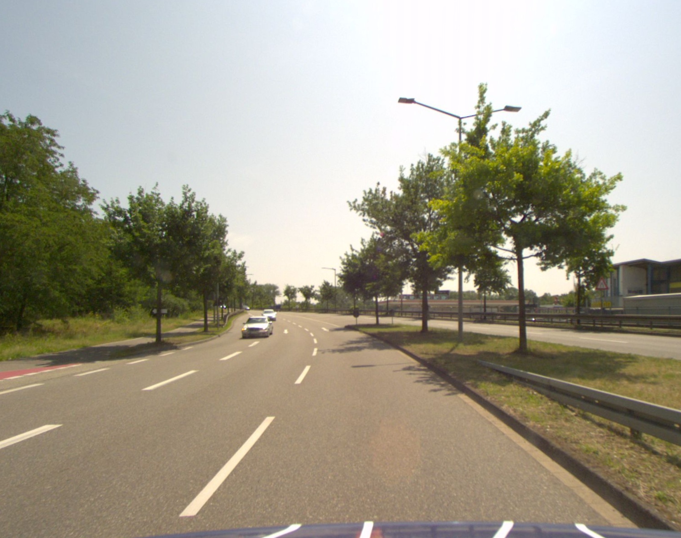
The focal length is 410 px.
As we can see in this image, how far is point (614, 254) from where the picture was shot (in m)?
24.0

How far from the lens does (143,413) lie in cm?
744

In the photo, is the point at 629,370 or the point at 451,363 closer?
the point at 629,370

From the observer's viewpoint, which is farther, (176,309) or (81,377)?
(176,309)

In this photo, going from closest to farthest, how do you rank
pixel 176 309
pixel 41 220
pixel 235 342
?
pixel 235 342, pixel 41 220, pixel 176 309

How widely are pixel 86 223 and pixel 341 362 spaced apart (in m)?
24.3

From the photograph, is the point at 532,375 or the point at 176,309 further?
the point at 176,309

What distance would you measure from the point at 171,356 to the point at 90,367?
10.9ft

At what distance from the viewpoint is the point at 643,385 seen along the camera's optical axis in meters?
7.11

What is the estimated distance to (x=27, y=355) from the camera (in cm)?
1836

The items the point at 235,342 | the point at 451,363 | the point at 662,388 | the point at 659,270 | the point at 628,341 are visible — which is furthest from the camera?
the point at 659,270

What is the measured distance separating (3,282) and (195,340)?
32.0 ft

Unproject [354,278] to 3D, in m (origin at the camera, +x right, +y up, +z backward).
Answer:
(1.48, -0.98, -35.86)

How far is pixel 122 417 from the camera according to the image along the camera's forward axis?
725cm

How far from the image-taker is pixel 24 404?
878cm

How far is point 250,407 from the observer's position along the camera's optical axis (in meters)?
7.50

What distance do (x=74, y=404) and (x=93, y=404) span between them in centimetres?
36

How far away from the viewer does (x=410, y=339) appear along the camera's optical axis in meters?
19.5

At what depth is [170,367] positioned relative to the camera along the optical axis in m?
14.1

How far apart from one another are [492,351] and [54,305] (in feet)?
92.3

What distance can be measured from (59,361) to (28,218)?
11.7m

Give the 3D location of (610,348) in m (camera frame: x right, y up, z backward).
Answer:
(9.60, -2.84, -13.69)

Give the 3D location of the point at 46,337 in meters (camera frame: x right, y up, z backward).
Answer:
(-17.51, -4.28, -25.86)
